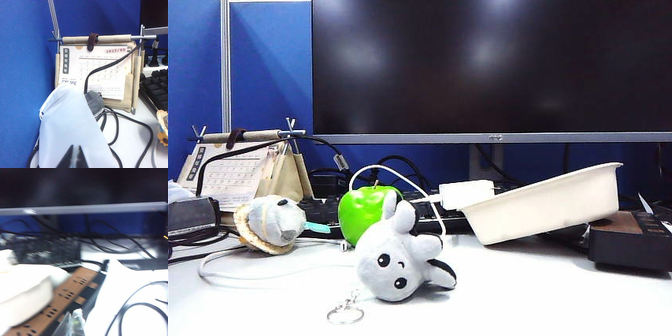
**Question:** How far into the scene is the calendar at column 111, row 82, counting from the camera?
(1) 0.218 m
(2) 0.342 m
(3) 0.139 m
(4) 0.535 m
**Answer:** 2

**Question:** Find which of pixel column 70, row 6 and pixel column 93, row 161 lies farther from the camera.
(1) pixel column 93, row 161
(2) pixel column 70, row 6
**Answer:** 2

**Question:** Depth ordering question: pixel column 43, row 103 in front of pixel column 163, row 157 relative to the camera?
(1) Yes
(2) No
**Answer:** 2

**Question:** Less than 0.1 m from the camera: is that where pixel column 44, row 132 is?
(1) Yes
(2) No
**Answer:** 2

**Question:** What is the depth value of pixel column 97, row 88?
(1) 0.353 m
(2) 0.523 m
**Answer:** 1

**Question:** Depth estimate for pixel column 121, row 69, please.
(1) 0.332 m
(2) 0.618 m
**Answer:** 1

